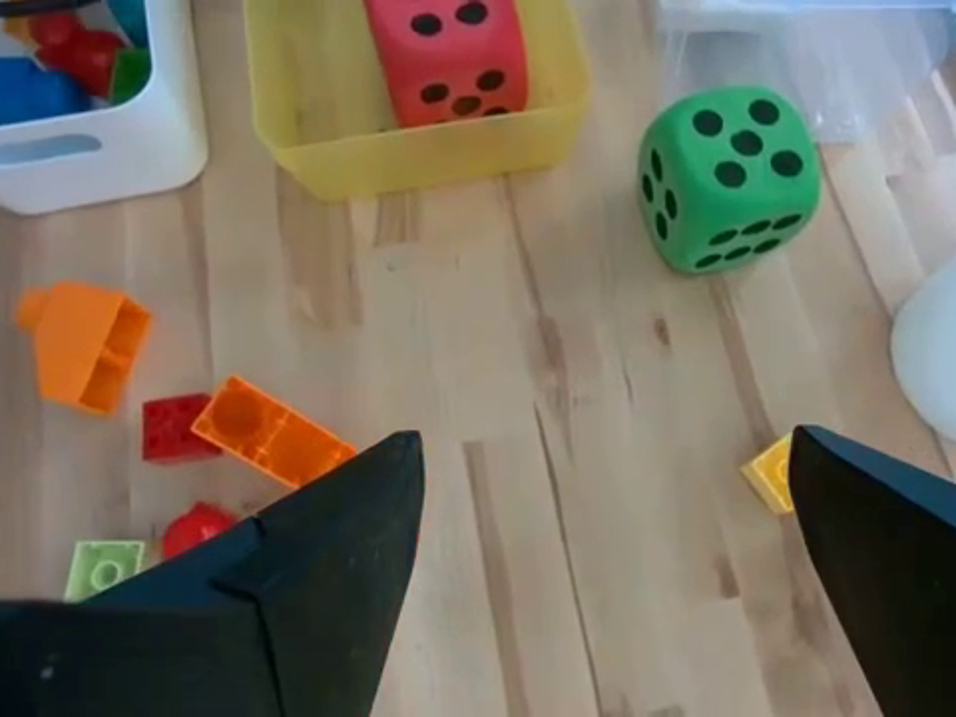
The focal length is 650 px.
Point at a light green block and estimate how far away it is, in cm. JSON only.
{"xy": [106, 558], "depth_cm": 31.1}
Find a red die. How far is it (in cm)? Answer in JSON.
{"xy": [451, 40], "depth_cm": 34.4}
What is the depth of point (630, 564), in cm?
34.8
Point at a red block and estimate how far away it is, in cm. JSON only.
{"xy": [172, 445], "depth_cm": 33.2}
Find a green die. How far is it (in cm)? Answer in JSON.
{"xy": [729, 162], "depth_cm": 33.6}
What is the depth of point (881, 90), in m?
0.389
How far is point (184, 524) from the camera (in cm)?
30.5
